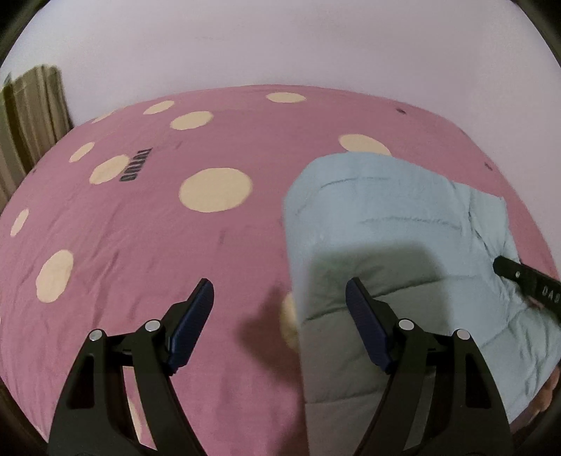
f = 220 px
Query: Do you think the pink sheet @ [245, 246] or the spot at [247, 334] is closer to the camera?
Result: The spot at [247, 334]
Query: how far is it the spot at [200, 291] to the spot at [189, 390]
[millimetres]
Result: About 119 millimetres
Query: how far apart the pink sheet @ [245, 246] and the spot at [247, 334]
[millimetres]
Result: About 98 millimetres
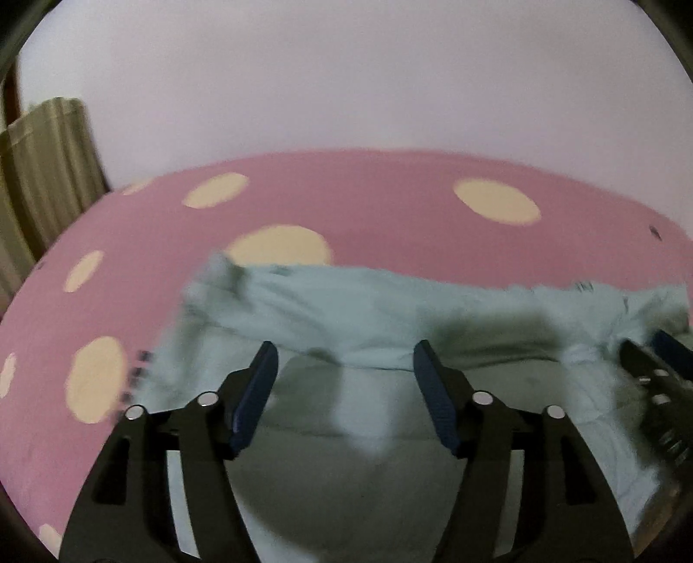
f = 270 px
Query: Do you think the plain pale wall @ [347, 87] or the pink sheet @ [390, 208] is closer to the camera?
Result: The pink sheet
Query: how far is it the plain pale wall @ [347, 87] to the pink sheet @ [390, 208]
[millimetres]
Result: About 234 millimetres
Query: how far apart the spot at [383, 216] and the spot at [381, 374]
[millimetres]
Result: About 167 millimetres
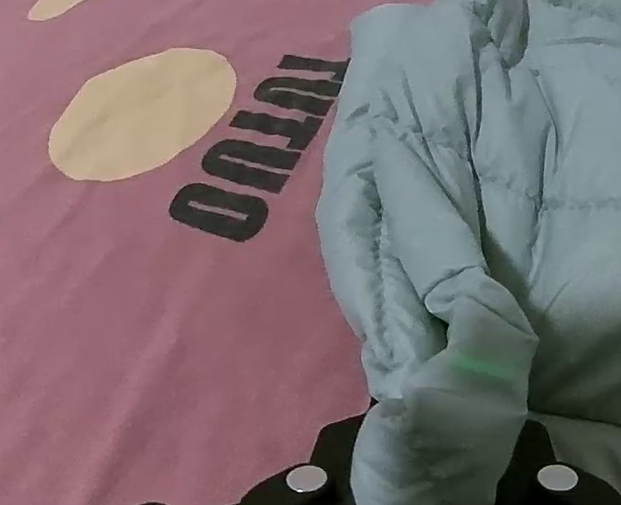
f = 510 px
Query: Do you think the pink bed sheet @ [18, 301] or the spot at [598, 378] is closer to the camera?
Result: The spot at [598, 378]
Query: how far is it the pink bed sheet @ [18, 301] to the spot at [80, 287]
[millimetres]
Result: About 32 millimetres
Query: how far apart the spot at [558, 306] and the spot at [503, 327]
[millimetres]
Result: About 22 millimetres
